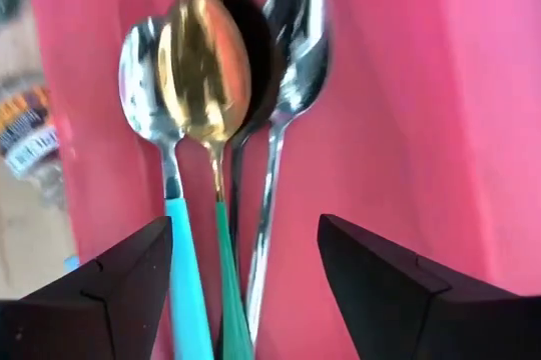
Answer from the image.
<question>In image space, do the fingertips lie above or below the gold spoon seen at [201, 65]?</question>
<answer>Below</answer>
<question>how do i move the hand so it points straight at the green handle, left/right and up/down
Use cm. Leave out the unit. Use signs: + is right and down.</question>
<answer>-0.3, +7.3</answer>
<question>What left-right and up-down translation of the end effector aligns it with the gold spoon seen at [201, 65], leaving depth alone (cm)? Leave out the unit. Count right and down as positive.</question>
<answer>-1.9, -5.2</answer>
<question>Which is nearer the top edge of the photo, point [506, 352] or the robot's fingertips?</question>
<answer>The robot's fingertips</answer>
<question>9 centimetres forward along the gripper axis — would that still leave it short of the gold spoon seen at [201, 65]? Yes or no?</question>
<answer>No</answer>
